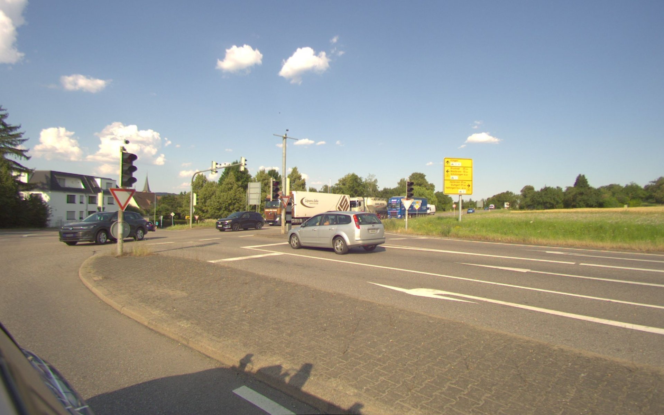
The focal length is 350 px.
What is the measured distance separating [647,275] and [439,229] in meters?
12.6

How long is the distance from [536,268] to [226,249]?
11.2 m

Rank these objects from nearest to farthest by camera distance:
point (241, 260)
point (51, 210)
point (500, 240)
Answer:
point (241, 260)
point (500, 240)
point (51, 210)

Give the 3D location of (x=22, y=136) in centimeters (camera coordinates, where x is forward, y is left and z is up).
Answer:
(5124, 4517, 1016)

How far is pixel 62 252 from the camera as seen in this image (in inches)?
557

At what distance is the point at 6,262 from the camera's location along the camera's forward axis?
1092 centimetres

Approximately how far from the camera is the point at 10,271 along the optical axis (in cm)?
901

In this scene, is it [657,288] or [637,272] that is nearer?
[657,288]

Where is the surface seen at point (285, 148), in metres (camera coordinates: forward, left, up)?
(22.19, 2.69, 3.59)

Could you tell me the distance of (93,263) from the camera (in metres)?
9.76

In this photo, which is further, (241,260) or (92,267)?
(241,260)

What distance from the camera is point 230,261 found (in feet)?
35.0

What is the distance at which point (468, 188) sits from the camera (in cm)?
2421

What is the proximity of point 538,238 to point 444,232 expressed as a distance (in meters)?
4.80

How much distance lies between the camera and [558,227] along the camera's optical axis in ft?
56.4

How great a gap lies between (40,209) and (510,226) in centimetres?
6491

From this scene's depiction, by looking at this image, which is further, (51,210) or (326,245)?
(51,210)

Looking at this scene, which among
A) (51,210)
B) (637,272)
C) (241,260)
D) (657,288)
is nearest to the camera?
(657,288)

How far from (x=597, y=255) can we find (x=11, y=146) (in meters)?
69.8

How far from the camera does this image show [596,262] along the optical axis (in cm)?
971

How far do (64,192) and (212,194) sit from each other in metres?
26.0

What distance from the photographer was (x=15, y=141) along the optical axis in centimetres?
4955

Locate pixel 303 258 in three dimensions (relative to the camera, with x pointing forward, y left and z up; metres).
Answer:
(11.48, 0.78, -1.67)
